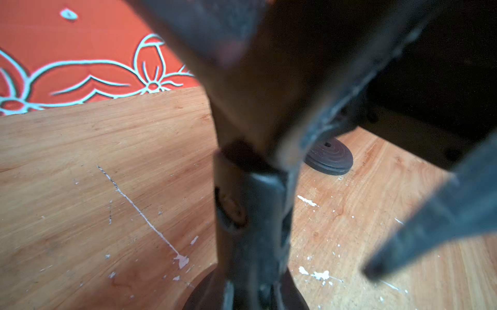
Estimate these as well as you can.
How far should I advance the hand so its fingertips are level with the small ringed black disc near (329, 158)?

21 centimeters

The small ringed black disc near (329, 158) on the left side of the tool? (Y/N)

N

